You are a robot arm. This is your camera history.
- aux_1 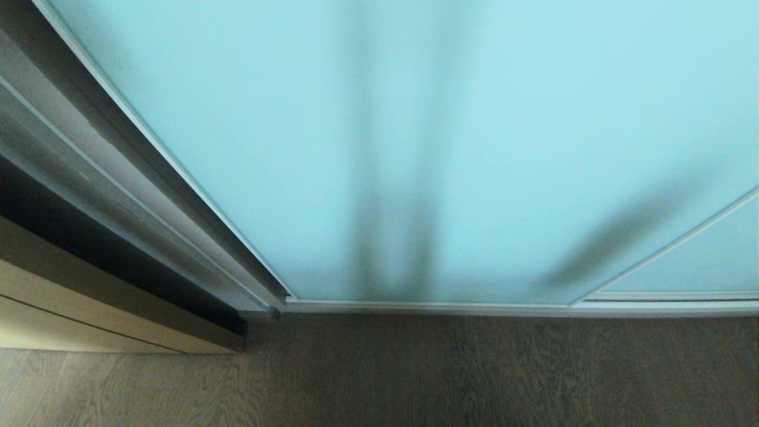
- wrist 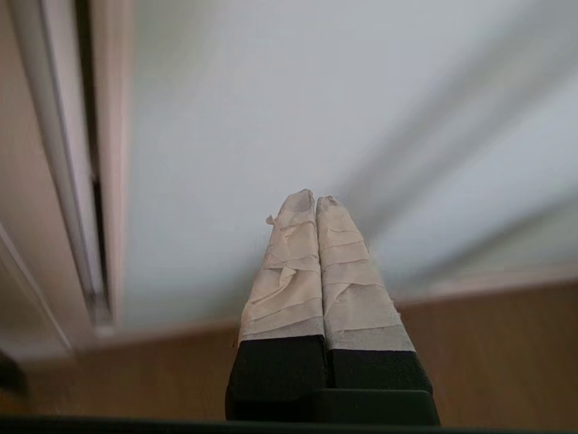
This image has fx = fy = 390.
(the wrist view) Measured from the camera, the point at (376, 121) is thirty-seven centimetres away.
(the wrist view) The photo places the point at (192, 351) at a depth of ninety-three centimetres.
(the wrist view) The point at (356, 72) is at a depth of thirty-two centimetres.
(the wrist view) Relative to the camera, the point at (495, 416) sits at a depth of one hundred seventeen centimetres.
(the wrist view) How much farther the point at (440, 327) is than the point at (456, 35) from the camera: ninety-three centimetres.
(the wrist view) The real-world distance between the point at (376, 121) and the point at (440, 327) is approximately one hundred five centimetres.
